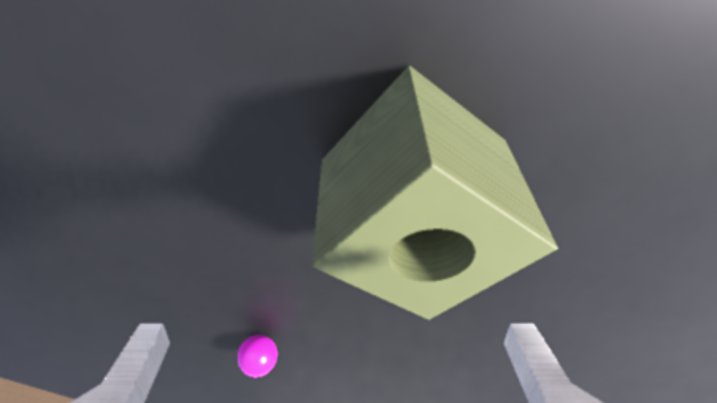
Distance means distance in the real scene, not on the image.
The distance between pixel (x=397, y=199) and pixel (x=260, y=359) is 10 inches.
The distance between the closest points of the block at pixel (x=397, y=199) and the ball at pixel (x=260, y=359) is 7 inches.
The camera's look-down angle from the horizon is 45°.
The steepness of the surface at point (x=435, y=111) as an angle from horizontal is 90°.
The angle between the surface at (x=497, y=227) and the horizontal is 0°.
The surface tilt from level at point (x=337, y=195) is 90°.
